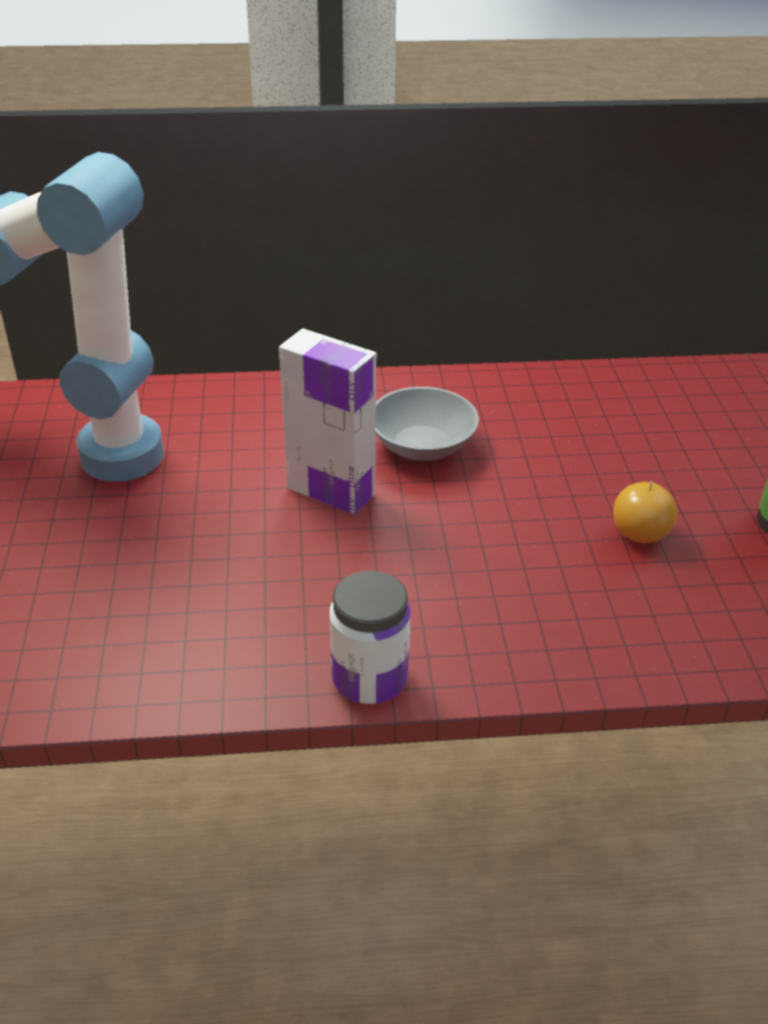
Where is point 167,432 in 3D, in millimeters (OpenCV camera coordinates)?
(-253, -93, 1247)

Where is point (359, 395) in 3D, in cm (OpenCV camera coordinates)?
(-2.4, -11.4, 104.8)

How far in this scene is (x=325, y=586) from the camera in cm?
105.1

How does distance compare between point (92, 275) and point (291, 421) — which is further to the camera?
point (291, 421)

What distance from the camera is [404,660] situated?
3.021 feet

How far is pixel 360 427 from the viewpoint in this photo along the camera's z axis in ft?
3.52

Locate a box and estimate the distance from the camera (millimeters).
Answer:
(329, 419), 1074 millimeters

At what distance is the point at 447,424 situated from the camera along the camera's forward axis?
4.096 feet

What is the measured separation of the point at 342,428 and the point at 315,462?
2.60 inches

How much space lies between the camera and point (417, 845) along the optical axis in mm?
1774

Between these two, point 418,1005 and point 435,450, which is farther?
point 418,1005

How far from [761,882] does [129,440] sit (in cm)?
125.3

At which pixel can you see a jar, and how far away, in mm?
(369, 636), 880 mm

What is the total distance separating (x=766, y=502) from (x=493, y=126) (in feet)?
2.24

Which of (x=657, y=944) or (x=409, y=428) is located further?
(x=657, y=944)

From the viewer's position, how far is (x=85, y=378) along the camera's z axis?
3.596ft

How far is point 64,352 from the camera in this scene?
1.64 metres

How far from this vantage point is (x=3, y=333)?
3027mm

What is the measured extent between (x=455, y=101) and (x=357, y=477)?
3859mm
